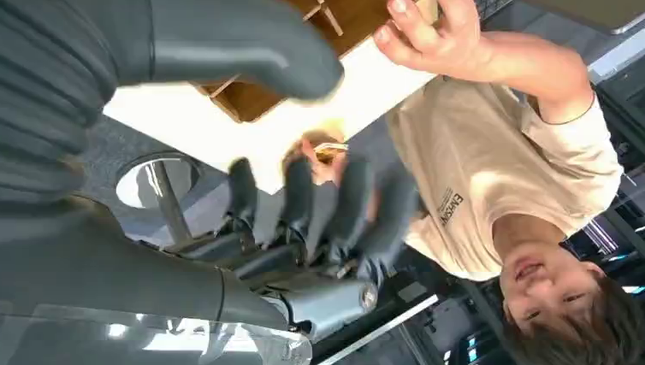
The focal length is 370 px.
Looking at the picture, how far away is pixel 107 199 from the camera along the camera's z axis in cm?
159.6

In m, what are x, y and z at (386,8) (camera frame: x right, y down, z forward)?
(0.045, -0.123, 0.262)

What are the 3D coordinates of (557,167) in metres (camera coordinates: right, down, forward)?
(0.413, -0.027, 0.630)

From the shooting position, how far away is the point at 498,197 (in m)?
0.709

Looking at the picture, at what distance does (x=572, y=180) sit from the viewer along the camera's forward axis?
62.2cm

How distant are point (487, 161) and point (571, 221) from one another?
18.5 cm

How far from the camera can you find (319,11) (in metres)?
0.270

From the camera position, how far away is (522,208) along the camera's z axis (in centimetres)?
68.4

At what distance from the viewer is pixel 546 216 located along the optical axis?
665 millimetres

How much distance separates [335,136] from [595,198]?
46.0 centimetres

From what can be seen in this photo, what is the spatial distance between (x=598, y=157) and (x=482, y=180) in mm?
198

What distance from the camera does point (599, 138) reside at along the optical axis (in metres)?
0.551

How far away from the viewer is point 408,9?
0.809 ft

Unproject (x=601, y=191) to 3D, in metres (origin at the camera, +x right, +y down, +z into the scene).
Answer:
(0.476, 0.016, 0.605)

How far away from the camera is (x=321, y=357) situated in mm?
928
